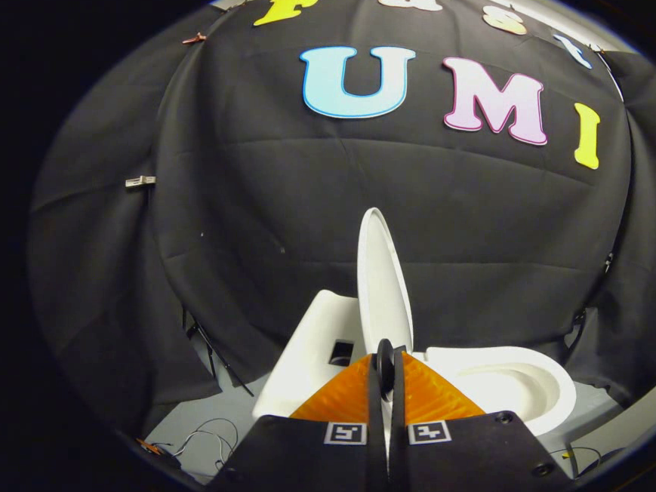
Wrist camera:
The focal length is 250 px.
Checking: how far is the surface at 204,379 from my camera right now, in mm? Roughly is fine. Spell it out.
nine hundred seventy-two millimetres
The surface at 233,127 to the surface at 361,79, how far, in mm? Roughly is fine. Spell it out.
three hundred ninety-nine millimetres
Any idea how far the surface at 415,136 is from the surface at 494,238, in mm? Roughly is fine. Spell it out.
four hundred twenty-seven millimetres
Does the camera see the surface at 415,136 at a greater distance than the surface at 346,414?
yes
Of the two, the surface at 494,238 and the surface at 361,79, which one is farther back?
the surface at 494,238
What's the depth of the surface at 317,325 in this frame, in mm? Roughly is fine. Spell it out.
four hundred twenty millimetres
